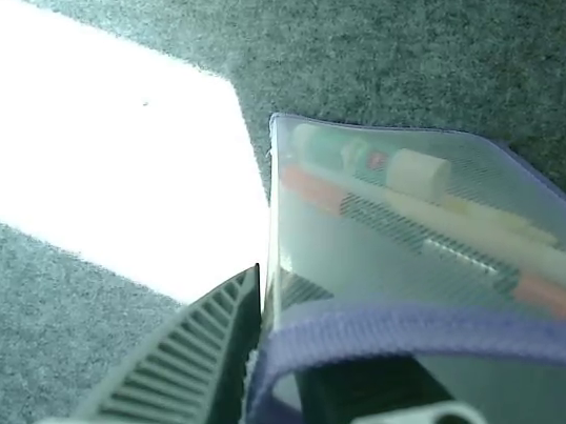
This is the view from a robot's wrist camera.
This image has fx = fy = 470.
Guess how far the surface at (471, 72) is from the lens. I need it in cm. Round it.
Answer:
28
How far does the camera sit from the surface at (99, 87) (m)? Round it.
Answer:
0.29
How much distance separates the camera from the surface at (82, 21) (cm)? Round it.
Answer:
30
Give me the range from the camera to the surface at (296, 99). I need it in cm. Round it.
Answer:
29
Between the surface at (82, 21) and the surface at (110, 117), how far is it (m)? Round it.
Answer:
0.06
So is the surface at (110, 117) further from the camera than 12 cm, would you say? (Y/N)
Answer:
Y
